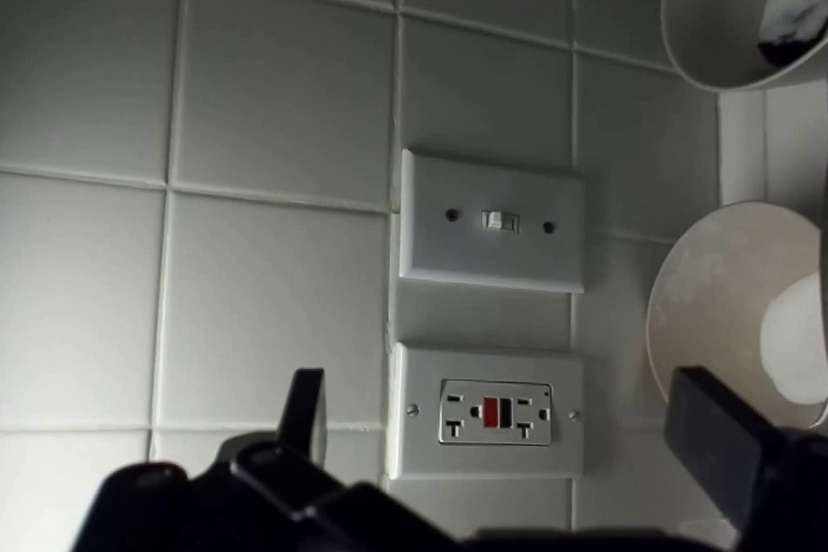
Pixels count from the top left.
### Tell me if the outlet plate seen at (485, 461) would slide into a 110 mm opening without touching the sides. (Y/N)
Y

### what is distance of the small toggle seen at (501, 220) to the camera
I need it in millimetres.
The camera is 352 mm from the small toggle seen at (501, 220).

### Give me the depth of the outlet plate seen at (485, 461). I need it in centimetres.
Depth: 33.7 cm.

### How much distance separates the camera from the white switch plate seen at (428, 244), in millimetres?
Roughly 336 mm.

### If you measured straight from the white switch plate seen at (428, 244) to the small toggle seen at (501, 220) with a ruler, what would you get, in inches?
1.8 in

